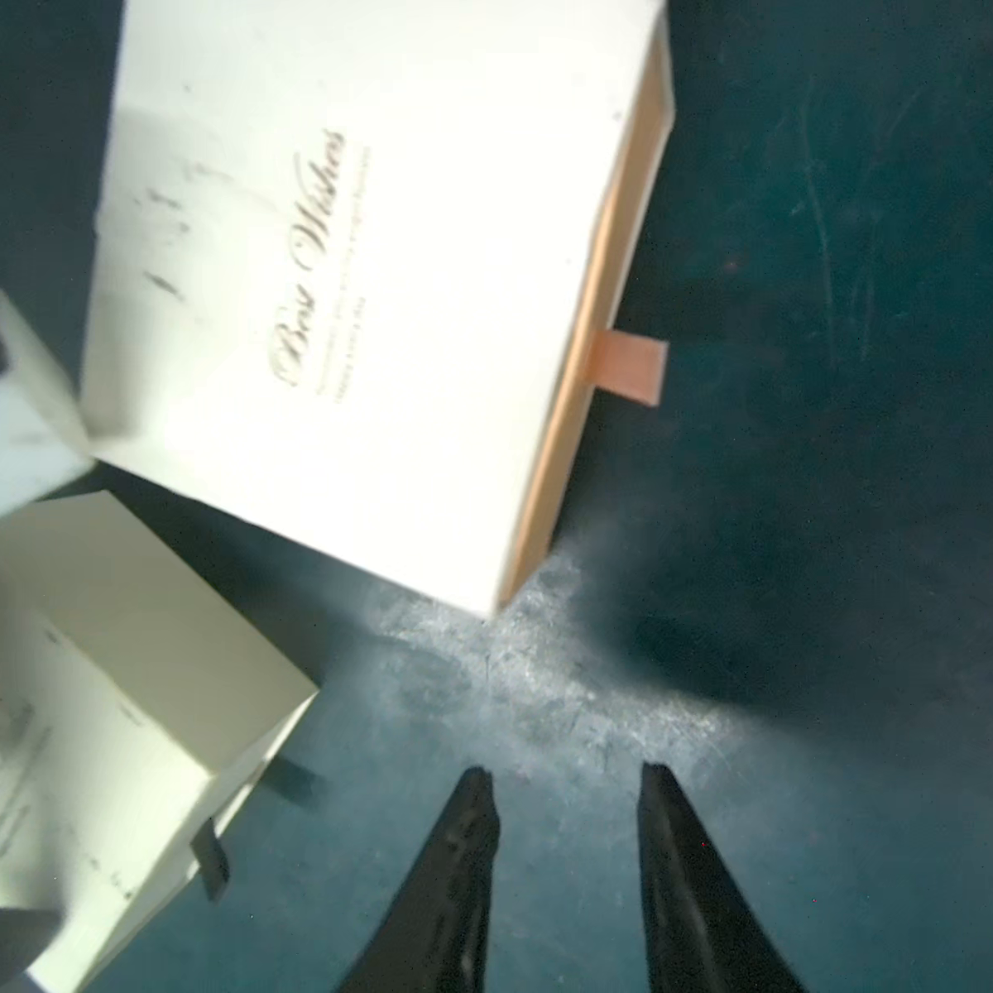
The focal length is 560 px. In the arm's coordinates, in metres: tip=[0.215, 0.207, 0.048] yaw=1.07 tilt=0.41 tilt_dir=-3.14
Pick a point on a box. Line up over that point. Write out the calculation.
Box: at (78, 715)
Where the gripper would land: (580, 699)
Error right in the picture ≈ -0.101 m
Error up in the picture ≈ 0.004 m
Picture right, in the arm's axes = (cos(yaw), sin(yaw)) = (cos(1.07), sin(1.07)) = (0.480, 0.877)
Picture up, in the arm's axes = (-sin(yaw), cos(yaw)) = (-0.877, 0.480)
Move = error right × picture right + error up × picture up = -0.101 × (0.480, 0.877) + 0.004 × (-0.877, 0.480) = (-0.052, -0.087) m
Goal = tip + move = (0.215, 0.207) + (-0.052, -0.087) = (0.163, 0.120) m
Distance to move = √((-0.052)² + (-0.087)²) = 0.101 m
Lined up before moving (within 0.02 m)? 0.101 ≥ 0.02, so no
